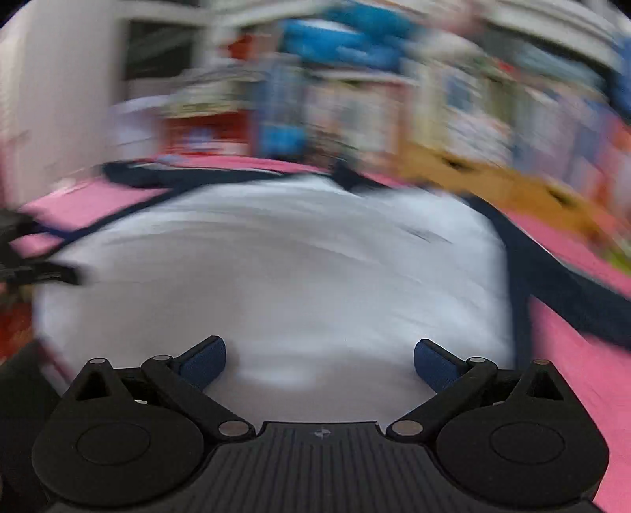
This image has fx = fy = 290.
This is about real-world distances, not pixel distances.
How far off is point [380, 225] from point [472, 62]?
Around 52.1 cm

Is the camera more than 67 cm away from point [492, 194]? (Y/N)
N

Give me the range from the camera to point [162, 364].
Around 8.1 cm

Which is at less depth: point [394, 92] or point [380, 225]?
Point [380, 225]

Give me the range from the camera to point [433, 57].
Around 48.9 cm

How far is point [433, 57] to point [492, 194]?
Around 33.2 cm

How much distance lies between point [394, 92] and point [409, 101], point to point?
Around 4.5 cm

